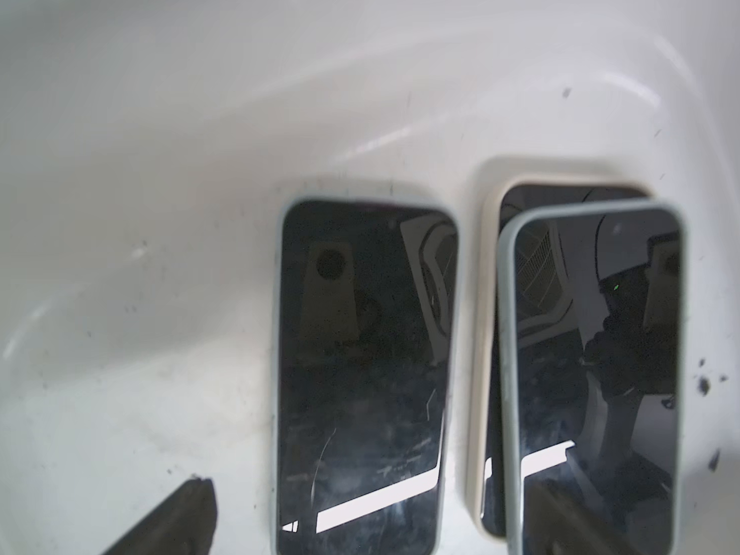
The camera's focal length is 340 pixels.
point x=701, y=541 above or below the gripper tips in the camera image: Below.
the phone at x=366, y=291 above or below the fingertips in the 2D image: Above.
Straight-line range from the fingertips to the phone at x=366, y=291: 0.06 m.
